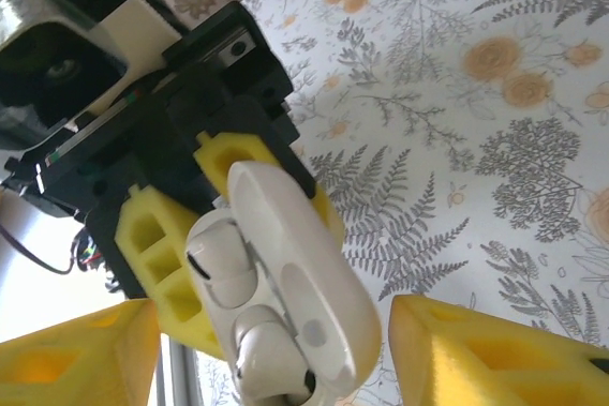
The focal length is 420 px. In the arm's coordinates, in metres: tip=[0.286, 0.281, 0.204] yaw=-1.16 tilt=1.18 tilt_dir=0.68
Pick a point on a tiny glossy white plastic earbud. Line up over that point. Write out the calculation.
Tiny glossy white plastic earbud: at (219, 257)
Where the gripper would land: (289, 324)
Gap right in the image ≈ -0.014 m
Gap up in the image ≈ 0.017 m
Image right, in the arm's axes = (cos(yaw), sin(yaw)) = (cos(-1.16), sin(-1.16)) = (0.399, -0.917)
Image up, in the arm's axes = (-sin(yaw), cos(yaw)) = (0.917, 0.399)
Move = gap right × image right + gap up × image up = -0.014 × (0.399, -0.917) + 0.017 × (0.917, 0.399) = (0.010, 0.020) m
Target = tip + move = (0.286, 0.281) + (0.010, 0.020) = (0.296, 0.301) m
Length of the move = √(0.010² + 0.020²) = 0.022 m
Lined up before moving (within 0.02 m)? 0.022 ≥ 0.02, so no
